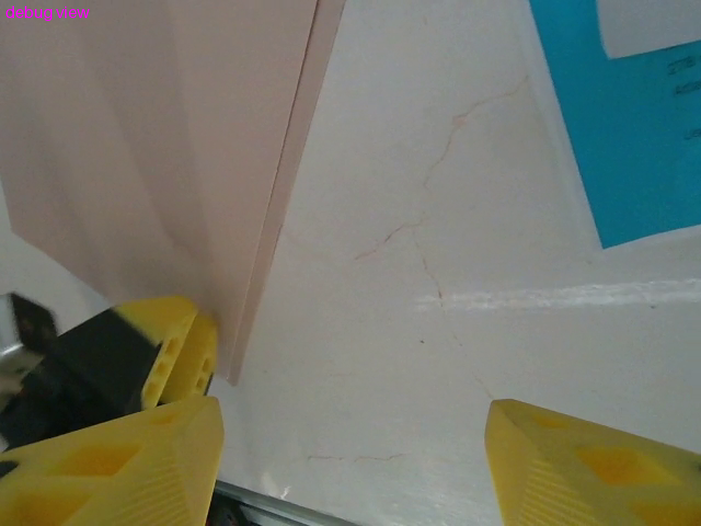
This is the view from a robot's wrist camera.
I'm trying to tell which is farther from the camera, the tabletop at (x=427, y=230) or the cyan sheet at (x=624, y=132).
It would be the tabletop.
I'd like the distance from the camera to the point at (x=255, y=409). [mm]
I'd say 332 mm.
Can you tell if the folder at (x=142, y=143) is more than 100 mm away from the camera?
Yes.
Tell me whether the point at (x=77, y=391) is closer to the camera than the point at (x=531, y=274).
No.
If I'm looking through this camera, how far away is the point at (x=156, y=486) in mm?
Around 64 mm.
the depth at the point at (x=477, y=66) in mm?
The point at (x=477, y=66) sits about 143 mm away.
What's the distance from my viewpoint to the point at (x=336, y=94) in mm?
That's 175 mm.
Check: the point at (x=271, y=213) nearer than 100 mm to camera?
No.
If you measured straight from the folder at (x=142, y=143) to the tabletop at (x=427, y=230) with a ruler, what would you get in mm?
That's roughly 180 mm.
